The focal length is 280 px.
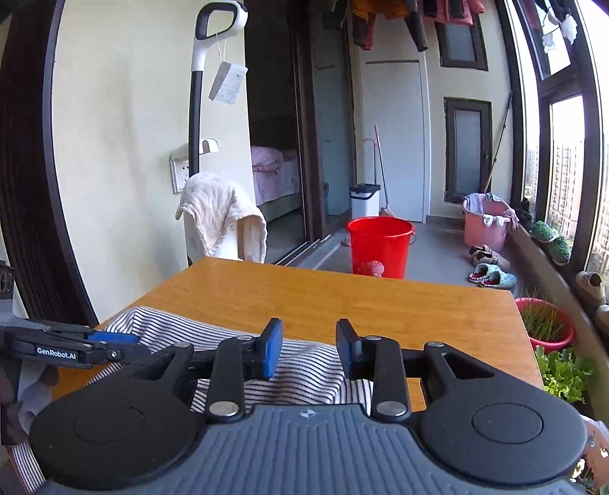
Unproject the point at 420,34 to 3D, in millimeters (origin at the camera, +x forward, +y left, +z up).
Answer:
(1391, -783, 1548)

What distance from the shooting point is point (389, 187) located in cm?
245.2

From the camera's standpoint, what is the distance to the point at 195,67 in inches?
20.39

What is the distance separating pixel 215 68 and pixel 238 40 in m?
0.212

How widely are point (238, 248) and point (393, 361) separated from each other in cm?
68.6

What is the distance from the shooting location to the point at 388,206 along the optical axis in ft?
8.216

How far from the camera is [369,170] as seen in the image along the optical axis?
246.3 centimetres

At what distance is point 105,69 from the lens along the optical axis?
0.459 metres

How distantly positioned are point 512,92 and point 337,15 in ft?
5.643

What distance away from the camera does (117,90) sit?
51.5 cm

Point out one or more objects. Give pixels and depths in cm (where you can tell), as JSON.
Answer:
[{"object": "red bucket", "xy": [380, 245], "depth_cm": 127.7}, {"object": "pink basket", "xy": [485, 224], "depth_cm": 165.0}, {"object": "striped garment", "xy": [305, 376]}]

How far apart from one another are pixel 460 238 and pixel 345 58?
6.232ft

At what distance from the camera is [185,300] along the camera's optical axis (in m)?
0.421

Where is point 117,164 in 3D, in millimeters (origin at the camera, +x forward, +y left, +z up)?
(576, 484, 239)

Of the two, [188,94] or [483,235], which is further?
[483,235]

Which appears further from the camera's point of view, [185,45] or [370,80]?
[370,80]

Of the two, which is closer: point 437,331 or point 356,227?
point 437,331

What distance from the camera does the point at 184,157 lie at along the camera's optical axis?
29.05 inches
